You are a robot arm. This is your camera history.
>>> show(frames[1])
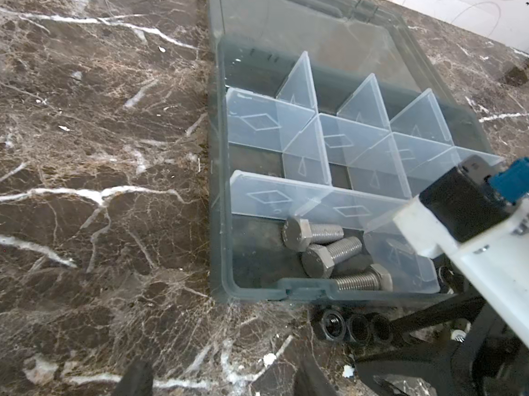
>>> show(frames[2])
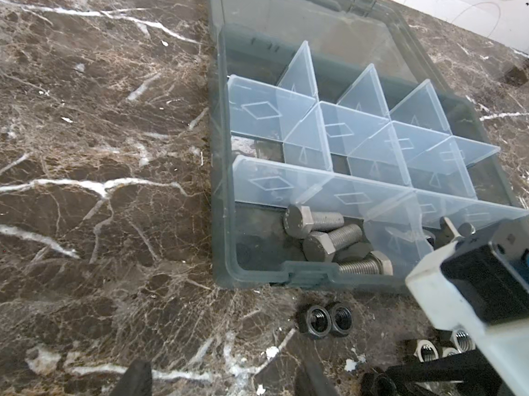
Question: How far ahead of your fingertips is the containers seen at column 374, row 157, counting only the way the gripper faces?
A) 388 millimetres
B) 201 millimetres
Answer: B

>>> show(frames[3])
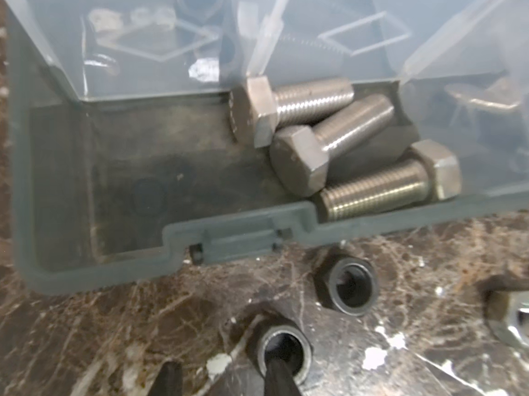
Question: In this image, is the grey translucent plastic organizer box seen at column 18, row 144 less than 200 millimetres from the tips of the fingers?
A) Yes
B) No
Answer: A

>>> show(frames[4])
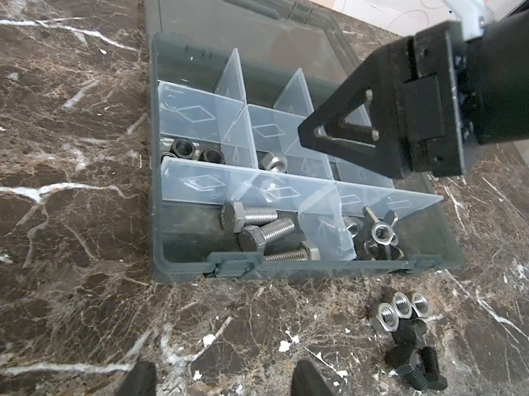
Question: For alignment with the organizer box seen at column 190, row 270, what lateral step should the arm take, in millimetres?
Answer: 18 millimetres left

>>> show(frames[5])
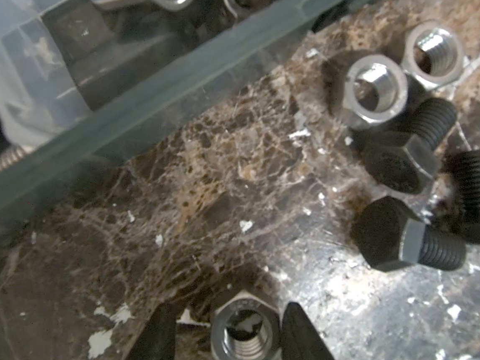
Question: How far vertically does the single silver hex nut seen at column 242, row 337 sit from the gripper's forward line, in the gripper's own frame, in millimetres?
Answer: 12 millimetres down

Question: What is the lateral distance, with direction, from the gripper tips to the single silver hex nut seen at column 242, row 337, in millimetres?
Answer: 6 millimetres right

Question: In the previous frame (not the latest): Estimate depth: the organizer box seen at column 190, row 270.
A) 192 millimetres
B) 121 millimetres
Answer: A

